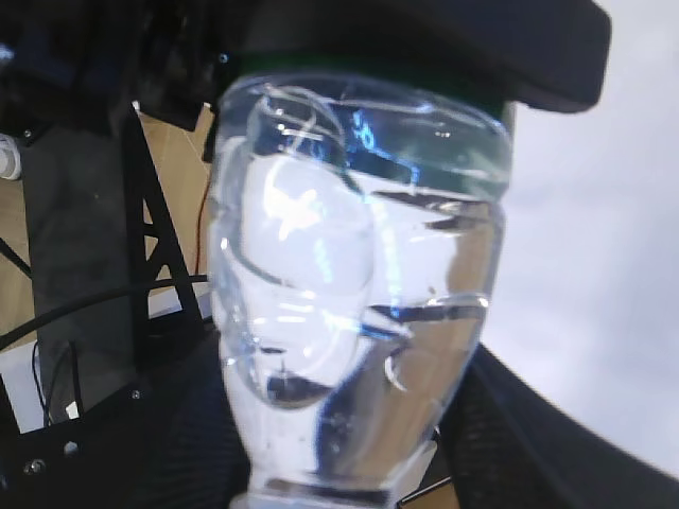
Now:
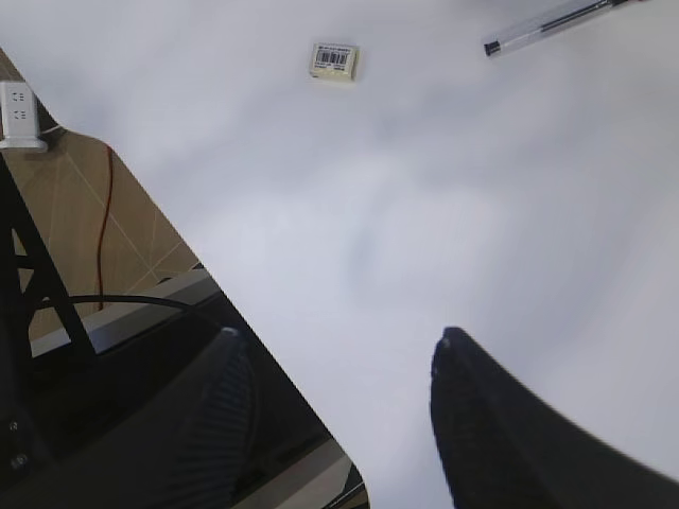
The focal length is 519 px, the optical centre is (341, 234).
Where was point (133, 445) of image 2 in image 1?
on the gripper
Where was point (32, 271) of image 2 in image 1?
[156, 241]
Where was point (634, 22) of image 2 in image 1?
out of view
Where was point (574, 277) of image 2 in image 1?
out of view
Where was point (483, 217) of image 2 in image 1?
[655, 244]
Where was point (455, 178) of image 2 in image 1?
[625, 196]
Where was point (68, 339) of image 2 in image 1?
[179, 306]
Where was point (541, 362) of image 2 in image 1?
out of view
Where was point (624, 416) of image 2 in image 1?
out of view
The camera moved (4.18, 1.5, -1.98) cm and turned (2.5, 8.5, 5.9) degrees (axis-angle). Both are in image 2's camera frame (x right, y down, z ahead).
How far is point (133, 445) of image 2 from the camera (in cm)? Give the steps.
Same point in image 1: it moves with the camera, so can't triangulate
Depth by eye ~ 7.3 cm
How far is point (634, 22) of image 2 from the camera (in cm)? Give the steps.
Same point in image 1: out of view, so can't triangulate
Depth by eye ~ 34.1 cm
